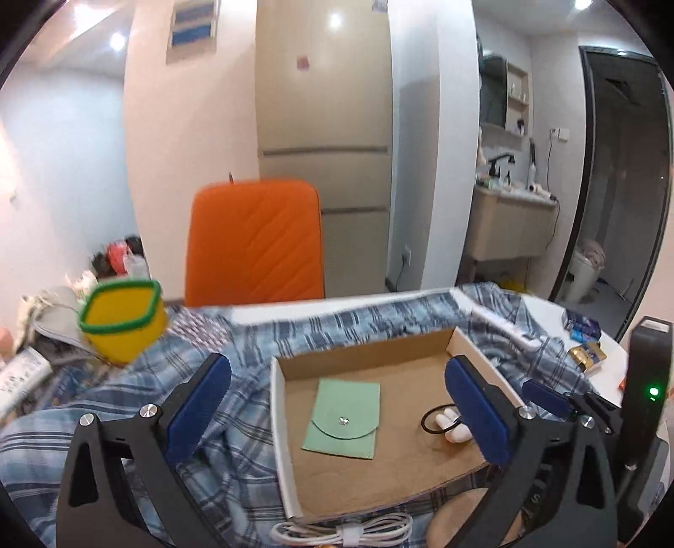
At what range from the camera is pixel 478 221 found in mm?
1258

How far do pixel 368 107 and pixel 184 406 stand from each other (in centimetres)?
103.5

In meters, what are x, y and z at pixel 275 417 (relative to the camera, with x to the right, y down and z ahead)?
(-0.055, 0.123, 0.207)

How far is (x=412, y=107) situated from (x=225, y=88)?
1033mm

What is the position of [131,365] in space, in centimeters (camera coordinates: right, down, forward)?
(-24.8, 10.2, 22.9)

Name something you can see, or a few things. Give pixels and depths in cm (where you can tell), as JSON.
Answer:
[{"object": "coiled white cable", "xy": [341, 533]}, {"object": "white plush charm", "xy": [447, 424], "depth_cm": 21.8}, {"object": "shallow cardboard box", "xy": [367, 363], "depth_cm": 31.0}, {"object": "orange chair", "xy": [253, 240], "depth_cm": 57.8}, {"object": "flat green snap pouch", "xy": [343, 420], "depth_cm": 24.2}, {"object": "blue plaid shirt", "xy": [236, 422], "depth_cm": 23.8}]

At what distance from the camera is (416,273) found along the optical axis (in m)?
1.405

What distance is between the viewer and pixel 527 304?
421mm

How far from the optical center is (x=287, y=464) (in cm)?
18.1

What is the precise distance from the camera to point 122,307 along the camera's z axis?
30.0cm

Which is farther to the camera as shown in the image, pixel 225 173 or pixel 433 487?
pixel 225 173

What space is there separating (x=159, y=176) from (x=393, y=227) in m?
1.540

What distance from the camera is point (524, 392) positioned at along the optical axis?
177 millimetres

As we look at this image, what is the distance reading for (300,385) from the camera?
289mm

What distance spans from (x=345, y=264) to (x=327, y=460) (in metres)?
0.959

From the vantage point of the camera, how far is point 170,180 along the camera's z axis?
1.225 meters

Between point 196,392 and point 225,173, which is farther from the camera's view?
point 225,173

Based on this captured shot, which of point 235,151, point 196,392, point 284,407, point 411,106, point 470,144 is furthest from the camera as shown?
point 235,151
